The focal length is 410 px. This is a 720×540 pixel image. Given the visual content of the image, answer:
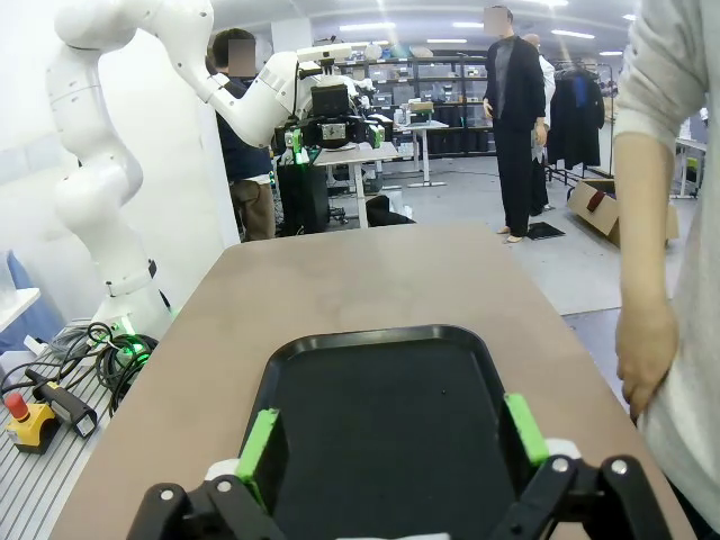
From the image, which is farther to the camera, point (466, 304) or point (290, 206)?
point (290, 206)

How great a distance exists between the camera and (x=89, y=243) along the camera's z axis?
665mm

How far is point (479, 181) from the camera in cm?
495.9

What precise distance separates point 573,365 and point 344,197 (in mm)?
4343

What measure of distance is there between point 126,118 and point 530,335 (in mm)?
1921

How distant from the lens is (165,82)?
158.6cm

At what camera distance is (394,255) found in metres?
0.755

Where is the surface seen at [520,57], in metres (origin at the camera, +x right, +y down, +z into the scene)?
(1.221, -1.625, 2.484)

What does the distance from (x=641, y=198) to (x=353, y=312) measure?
40.4 cm

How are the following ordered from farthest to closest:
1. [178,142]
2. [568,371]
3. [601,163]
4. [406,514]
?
[601,163]
[178,142]
[568,371]
[406,514]

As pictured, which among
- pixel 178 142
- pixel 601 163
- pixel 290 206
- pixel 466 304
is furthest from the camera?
pixel 601 163

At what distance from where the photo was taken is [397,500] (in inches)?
11.63

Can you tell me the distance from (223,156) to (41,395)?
162.5 cm

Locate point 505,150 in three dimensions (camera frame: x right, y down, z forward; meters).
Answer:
(1.183, -1.017, 2.886)

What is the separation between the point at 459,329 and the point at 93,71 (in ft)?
2.486

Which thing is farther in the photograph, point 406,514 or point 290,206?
point 290,206

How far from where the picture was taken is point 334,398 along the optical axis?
41.6 cm

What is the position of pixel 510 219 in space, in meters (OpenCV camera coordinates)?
(1.300, -0.515, 3.166)

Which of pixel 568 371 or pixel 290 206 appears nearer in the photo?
pixel 568 371

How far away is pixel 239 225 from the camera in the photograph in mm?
2242

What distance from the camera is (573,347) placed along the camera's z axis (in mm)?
418

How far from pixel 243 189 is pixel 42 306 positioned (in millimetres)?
1473

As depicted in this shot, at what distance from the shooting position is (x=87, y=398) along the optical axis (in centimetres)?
63.6
